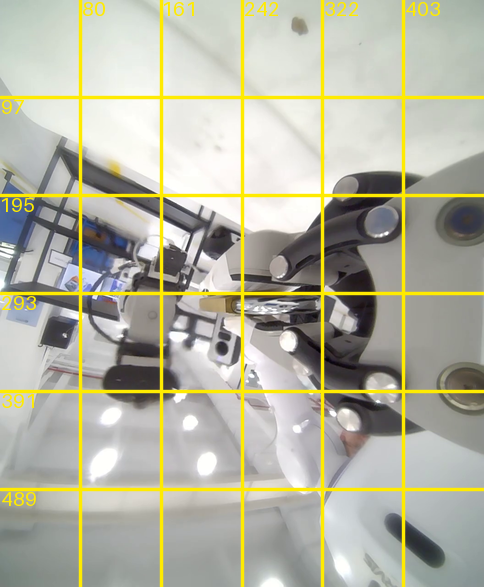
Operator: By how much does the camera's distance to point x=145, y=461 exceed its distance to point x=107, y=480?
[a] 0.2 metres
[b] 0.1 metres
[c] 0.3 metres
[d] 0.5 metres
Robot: [d] 0.5 metres
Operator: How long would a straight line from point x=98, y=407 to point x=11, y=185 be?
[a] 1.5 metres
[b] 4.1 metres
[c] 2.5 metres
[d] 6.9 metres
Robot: [b] 4.1 metres
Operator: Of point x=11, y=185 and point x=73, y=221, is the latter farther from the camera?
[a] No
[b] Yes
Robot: [b] Yes
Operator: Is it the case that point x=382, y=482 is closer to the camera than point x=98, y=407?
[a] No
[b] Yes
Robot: [b] Yes
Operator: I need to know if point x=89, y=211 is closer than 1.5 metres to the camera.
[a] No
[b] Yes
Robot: [a] No
